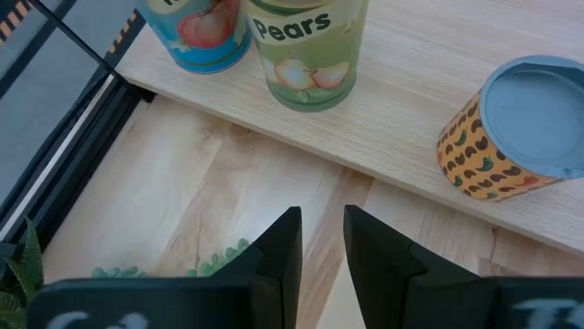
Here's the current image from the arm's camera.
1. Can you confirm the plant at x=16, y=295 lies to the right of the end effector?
no
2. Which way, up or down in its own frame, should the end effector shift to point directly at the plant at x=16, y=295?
down
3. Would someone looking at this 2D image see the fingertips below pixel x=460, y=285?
no
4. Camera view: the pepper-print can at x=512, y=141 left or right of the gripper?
right
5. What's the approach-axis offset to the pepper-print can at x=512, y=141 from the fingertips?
about 4.3 cm
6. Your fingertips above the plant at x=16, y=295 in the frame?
yes
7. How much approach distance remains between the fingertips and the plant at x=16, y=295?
about 3.2 cm
